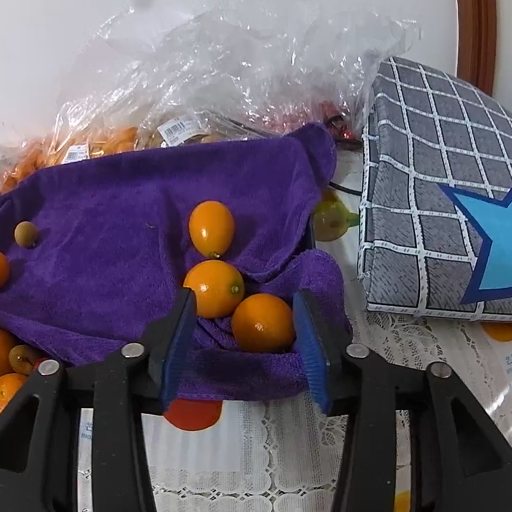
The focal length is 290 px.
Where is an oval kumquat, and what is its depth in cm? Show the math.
Location: (212, 228)
Endpoints: (188, 230), (234, 230)
Size in the image = 234 − 188 = 46 px
Actual size ≈ 3.2 cm
Distance from the camera = focal length × actual size ÷ size in the image = 290 × 3.2 ÷ 46 = 20.2 cm
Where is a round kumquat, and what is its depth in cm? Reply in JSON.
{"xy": [214, 289], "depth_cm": 14.9}
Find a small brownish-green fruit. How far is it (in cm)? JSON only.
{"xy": [27, 234], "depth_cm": 22.8}
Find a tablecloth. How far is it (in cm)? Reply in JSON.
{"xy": [403, 354], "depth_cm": 12.9}
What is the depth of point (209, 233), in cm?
18.9
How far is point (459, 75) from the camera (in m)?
0.365
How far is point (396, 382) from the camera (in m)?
0.065
